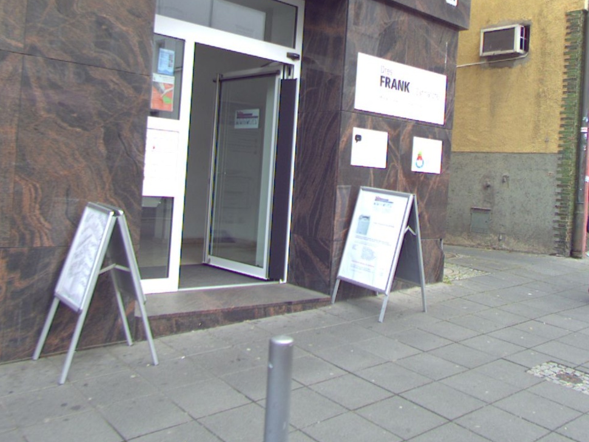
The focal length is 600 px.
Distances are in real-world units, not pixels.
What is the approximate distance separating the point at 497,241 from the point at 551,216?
98 cm

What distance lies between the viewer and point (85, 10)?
398 centimetres

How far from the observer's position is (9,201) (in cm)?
382

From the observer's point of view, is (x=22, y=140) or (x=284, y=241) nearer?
(x=22, y=140)

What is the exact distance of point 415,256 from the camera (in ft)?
21.3

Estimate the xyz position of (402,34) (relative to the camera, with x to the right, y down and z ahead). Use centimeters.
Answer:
(112, -186, 613)

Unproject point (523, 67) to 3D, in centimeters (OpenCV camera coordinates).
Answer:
(363, -235, 940)

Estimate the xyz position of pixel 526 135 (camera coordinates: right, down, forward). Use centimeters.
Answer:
(365, -129, 940)

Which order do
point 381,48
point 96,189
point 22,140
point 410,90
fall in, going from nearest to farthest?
point 22,140
point 96,189
point 381,48
point 410,90

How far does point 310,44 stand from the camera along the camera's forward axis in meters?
6.08

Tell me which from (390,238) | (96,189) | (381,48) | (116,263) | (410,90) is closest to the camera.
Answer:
(96,189)

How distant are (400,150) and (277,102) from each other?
1.37 meters

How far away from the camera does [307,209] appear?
6075mm

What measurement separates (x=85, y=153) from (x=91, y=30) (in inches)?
32.0

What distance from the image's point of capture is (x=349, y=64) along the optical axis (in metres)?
5.69

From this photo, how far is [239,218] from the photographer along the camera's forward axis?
9078 mm

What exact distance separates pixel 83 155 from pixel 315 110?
259 centimetres

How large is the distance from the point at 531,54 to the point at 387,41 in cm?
439

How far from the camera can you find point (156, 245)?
8238 mm

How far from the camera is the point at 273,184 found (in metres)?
6.24

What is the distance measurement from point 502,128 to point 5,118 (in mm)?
7952

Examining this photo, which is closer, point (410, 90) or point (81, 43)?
point (81, 43)

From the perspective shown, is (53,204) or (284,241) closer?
(53,204)
